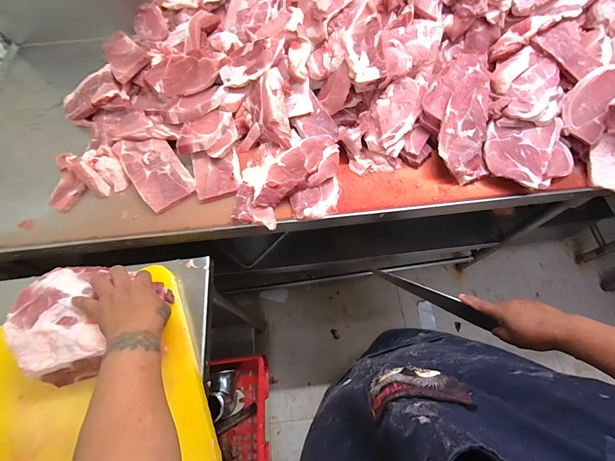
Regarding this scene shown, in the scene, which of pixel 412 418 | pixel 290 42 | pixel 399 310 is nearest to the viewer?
pixel 412 418

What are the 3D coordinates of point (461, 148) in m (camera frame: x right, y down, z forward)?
(0.324, -0.173, 0.606)

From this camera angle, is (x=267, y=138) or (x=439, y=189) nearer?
(x=439, y=189)

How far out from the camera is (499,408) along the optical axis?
0.751 feet

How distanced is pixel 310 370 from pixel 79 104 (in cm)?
117.3

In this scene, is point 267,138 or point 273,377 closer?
point 267,138

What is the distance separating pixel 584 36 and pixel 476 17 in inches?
9.20

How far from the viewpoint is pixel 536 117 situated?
23.14 inches

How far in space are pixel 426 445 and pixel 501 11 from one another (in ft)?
2.721

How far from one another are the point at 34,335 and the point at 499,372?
25.38 inches

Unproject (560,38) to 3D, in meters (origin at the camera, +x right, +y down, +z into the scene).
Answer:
(0.535, -0.406, 0.591)

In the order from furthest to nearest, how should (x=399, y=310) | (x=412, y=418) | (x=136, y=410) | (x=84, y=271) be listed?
1. (x=399, y=310)
2. (x=84, y=271)
3. (x=136, y=410)
4. (x=412, y=418)

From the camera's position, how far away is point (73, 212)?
0.692 meters

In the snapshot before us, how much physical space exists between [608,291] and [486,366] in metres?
1.577

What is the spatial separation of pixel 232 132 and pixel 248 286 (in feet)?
2.355

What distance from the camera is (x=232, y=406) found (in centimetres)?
105.0

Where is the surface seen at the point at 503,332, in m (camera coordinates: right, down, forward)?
(0.354, 0.183, 0.529)

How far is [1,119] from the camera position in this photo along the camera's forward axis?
821mm

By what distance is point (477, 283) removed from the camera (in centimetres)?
134.8

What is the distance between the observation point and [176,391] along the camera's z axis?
1.704 feet

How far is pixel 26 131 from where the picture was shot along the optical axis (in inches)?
30.93

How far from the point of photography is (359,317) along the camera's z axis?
135.6 cm

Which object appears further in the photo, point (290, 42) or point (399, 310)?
point (399, 310)
